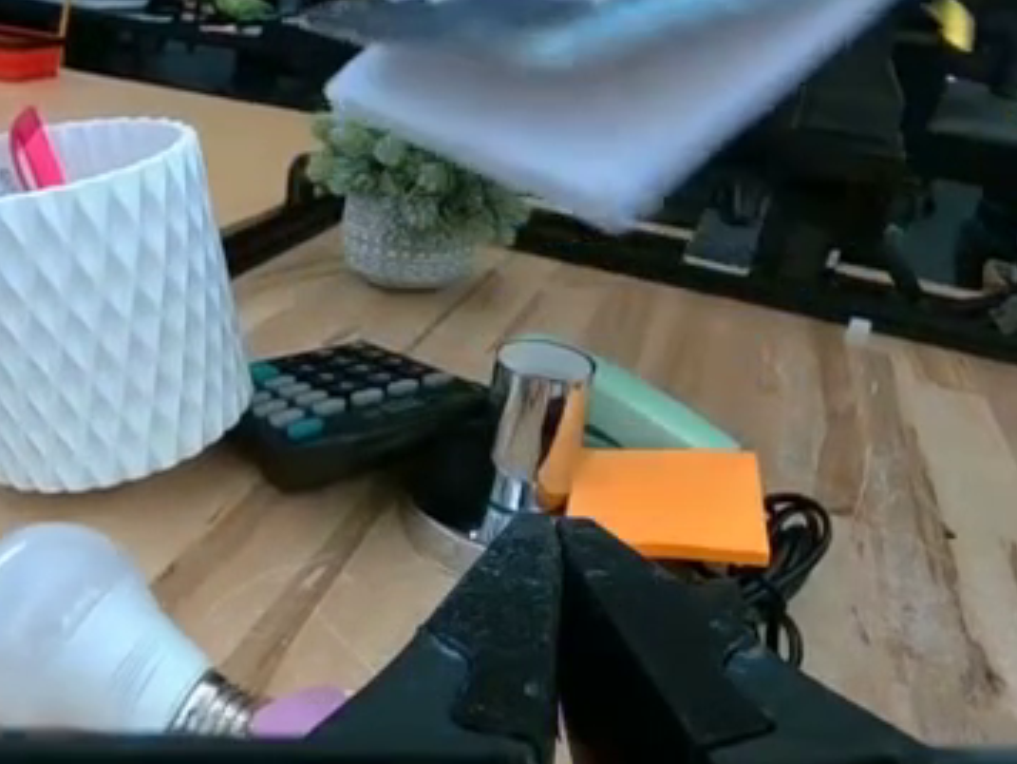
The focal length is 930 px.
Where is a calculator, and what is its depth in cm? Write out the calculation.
Location: (351, 403)
Edges: (234, 438), (466, 380)
Size in pixels = √((466 - 234)² + (438 - 380)²) = 239 px
Physical size ≈ 11.1 cm
Depth = focal length · physical size / size in pixels = 930 · 11.1 / 239 = 43.2 cm
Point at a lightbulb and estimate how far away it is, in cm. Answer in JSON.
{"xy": [66, 648], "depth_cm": 25.8}
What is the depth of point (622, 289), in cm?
69.7
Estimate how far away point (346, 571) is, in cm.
35.5
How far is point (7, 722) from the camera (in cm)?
26.4
